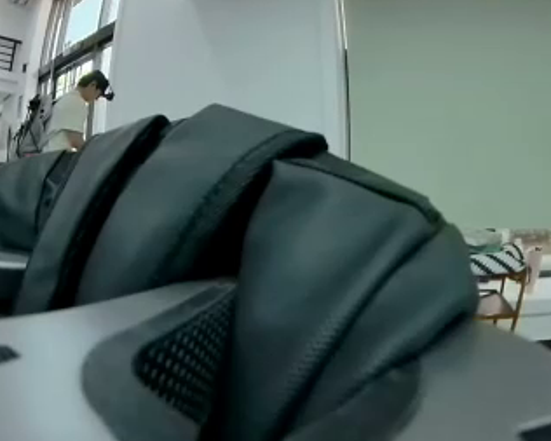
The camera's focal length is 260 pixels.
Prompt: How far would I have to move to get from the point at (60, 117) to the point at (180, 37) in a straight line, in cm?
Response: 127.4

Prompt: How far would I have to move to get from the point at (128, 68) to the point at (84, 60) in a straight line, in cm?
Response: 189.4

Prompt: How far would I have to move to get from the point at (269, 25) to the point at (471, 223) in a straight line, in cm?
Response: 185.8

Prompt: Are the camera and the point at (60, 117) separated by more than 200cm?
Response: No

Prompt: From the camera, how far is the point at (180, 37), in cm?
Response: 178.8

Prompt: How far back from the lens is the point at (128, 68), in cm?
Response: 212.1

